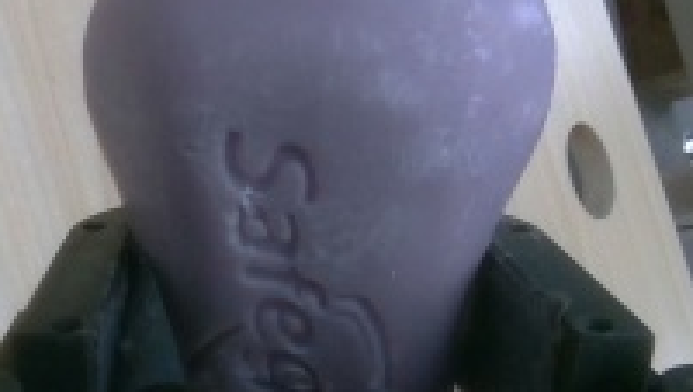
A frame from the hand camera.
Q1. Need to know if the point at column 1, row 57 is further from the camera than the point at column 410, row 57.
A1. yes

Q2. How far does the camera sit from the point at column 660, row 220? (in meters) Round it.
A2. approximately 0.47 m

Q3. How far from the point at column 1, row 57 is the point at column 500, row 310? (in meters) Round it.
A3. approximately 0.15 m

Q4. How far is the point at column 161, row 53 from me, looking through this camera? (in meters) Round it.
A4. approximately 0.07 m

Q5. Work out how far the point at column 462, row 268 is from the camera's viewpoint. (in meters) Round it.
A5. approximately 0.08 m

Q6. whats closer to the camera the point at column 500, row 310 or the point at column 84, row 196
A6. the point at column 500, row 310

